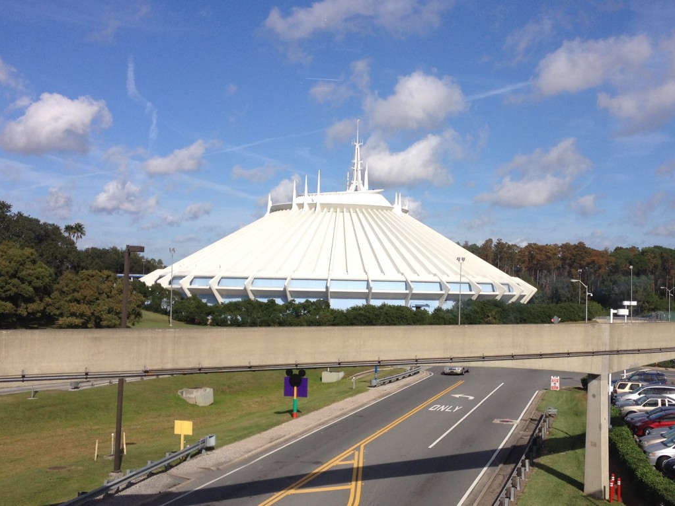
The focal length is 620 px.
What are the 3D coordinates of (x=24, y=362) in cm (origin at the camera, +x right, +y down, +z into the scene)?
(-736, 259, 1457)

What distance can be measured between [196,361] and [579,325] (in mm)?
12561

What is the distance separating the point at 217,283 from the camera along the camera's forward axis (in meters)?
76.2

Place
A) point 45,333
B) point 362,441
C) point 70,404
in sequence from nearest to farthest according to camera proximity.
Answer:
point 45,333
point 362,441
point 70,404

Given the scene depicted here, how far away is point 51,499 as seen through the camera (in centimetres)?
1765

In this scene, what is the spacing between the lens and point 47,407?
98.9ft

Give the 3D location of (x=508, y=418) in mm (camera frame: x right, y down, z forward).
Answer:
(7922, 7665, 28722)

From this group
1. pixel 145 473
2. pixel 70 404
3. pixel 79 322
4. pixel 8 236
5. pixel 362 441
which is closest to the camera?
pixel 145 473

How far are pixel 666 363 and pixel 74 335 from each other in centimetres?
4995

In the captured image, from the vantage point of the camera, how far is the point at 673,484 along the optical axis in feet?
55.4

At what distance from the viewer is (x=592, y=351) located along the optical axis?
814 inches

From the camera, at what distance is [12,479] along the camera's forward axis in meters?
19.8

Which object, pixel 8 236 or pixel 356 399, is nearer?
pixel 356 399

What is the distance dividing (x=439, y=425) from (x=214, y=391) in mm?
16445

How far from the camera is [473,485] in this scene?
729 inches

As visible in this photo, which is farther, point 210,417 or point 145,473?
point 210,417

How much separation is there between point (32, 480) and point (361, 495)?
1054 centimetres

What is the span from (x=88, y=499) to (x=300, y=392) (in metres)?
14.8

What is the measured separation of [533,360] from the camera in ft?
66.8

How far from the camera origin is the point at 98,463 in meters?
21.7

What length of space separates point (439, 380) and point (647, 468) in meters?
23.2

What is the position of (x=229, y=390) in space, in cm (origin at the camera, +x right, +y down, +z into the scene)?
(-681, 868, 3925)

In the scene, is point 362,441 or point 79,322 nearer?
point 362,441
